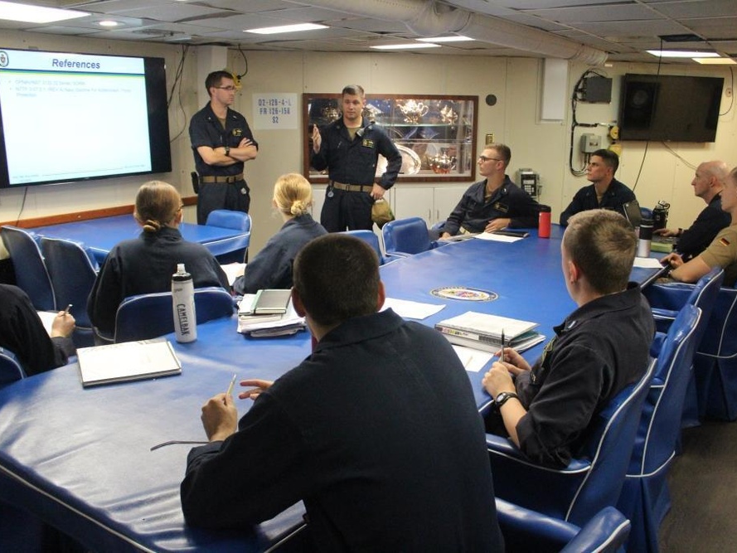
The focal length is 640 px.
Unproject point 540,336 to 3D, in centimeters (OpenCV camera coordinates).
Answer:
(65, 22, 238)

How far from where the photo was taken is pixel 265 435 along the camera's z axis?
114cm

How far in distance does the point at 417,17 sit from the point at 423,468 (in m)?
3.37

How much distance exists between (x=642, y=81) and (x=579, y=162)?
1256 millimetres

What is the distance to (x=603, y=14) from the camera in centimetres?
418

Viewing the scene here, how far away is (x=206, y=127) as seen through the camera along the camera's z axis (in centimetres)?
545

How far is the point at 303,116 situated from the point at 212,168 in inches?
56.0

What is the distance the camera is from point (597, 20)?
14.7 feet

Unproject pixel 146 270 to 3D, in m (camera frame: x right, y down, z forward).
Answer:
(-0.95, -0.02, 2.77)

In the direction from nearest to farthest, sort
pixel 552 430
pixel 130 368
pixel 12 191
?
pixel 552 430, pixel 130 368, pixel 12 191

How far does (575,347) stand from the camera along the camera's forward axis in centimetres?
168

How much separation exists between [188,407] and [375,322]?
77 cm

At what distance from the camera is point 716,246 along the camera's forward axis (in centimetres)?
353

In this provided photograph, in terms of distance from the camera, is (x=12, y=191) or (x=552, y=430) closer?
(x=552, y=430)

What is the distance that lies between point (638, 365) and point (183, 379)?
51.9 inches

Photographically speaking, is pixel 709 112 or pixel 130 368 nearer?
pixel 130 368

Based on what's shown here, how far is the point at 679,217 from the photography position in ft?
26.8

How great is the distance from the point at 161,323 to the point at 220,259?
2239 mm

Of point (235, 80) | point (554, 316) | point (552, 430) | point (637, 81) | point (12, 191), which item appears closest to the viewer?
point (552, 430)

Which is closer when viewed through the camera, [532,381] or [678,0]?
[532,381]

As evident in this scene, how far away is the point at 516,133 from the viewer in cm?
715

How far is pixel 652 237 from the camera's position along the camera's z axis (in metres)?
4.64

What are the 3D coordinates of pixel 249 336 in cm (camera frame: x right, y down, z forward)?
(-43, 22, 232)
